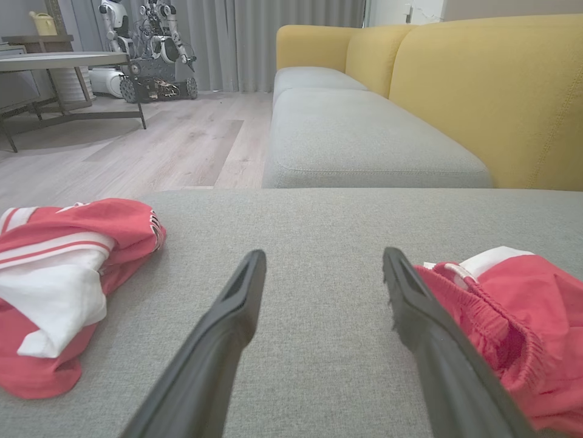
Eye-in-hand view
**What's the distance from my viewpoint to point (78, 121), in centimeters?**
229.4 centimeters

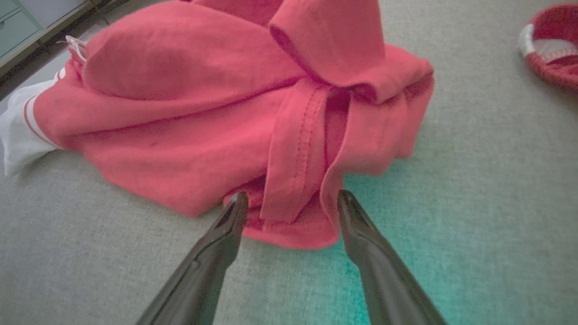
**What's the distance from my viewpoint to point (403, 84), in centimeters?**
9.5 centimeters

